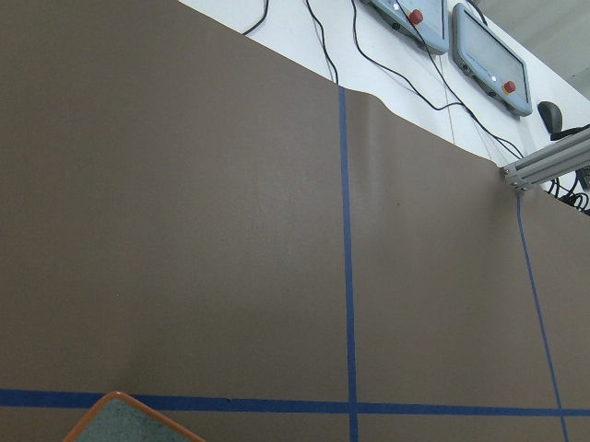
Depth reading at point 396,402? Use centimeters. Number only.
45.1
Which of these is closer to the viewer: point 45,42 or point 287,118?
point 45,42
Please tell me the depth of point 587,43 as seen from the camera. Use centimeters. Number only.
225.4
Is point 118,126 or is point 206,98 the farther one from the camera?
point 206,98
I want to know how far point 119,33 is from the camera. Use centimeters. Number only.
40.6
